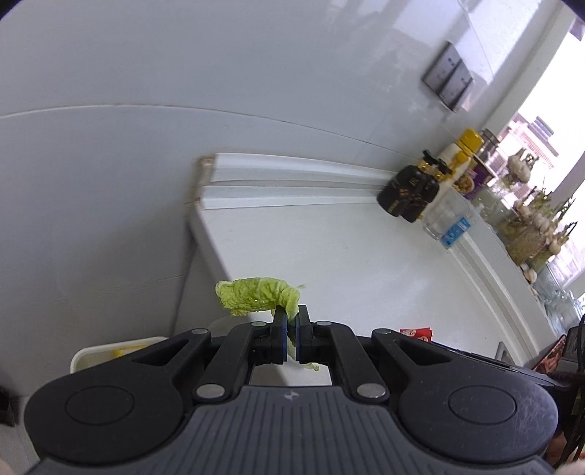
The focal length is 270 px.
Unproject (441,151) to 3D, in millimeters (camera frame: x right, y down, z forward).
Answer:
(362, -221, 546)

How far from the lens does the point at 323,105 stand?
11.32 inches

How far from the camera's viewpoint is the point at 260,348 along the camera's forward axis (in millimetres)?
86

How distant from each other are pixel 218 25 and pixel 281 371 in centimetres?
29.2

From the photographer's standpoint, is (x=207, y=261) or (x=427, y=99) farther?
(x=427, y=99)

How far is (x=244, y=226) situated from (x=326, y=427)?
0.267m

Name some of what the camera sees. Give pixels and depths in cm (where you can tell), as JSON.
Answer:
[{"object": "white counter", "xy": [366, 263], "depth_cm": 36.1}, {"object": "red packet", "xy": [417, 333]}, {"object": "white bin", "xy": [110, 353]}, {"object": "limp green lettuce leaf", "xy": [252, 298], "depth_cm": 14.6}]

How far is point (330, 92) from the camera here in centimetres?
27.4

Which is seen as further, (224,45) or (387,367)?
(224,45)

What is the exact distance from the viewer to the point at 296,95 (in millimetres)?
257

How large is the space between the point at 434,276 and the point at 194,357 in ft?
1.530

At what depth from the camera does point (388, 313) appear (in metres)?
0.315

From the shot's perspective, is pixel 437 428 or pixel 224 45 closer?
pixel 437 428

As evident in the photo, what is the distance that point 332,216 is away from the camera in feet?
1.309

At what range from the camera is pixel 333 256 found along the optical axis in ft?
1.109

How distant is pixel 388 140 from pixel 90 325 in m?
0.623

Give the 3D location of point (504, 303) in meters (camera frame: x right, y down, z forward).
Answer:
(0.496, 0.142, 0.461)

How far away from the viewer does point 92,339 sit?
400 mm
